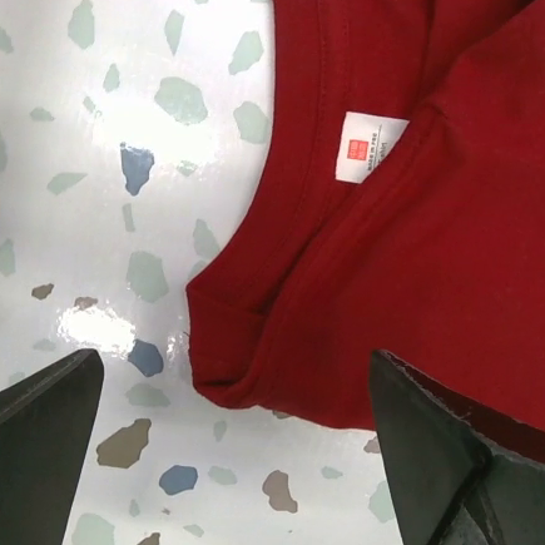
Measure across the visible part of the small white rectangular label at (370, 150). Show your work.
Real size ~ 2.2 cm
Endpoints: (366, 177), (376, 117)
Size in pixels = sqrt((376 - 366)**2 + (177 - 117)**2) = 61 px
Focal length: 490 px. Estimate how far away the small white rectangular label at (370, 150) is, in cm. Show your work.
Depth = focal length * real size / size in pixels = 490 * 2.2 / 61 = 17.7 cm
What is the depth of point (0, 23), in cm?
17.3
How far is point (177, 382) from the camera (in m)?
0.189
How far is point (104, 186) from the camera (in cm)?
18.0
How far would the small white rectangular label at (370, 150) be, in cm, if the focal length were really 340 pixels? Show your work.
Depth = focal length * real size / size in pixels = 340 * 2.2 / 61 = 12.3 cm
